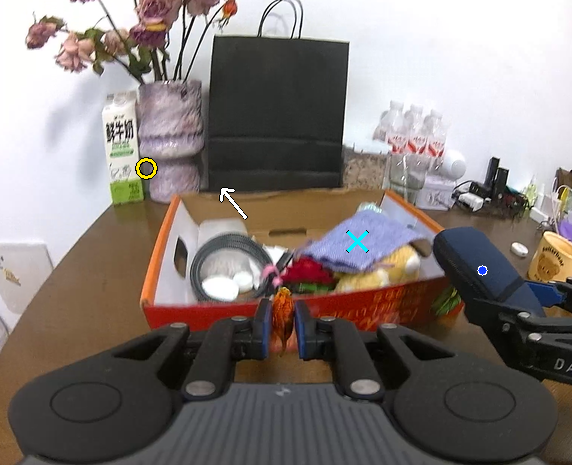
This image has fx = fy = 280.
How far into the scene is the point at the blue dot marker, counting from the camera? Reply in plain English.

The distance between the lens and the point at the blue dot marker is 0.158 metres.

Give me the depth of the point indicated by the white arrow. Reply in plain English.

From the lens, the point indicated by the white arrow is about 0.534 metres away.

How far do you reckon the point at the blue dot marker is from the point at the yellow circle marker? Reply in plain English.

The actual distance between the point at the blue dot marker and the point at the yellow circle marker is close to 0.601 metres.

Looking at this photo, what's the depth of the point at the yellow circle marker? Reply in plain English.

The distance between the lens and the point at the yellow circle marker is 0.541 metres.

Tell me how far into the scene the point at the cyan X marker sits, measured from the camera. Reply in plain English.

The range from the camera to the point at the cyan X marker is 0.308 metres.

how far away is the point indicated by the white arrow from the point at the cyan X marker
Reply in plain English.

The real-world distance between the point at the cyan X marker and the point indicated by the white arrow is approximately 0.318 metres.

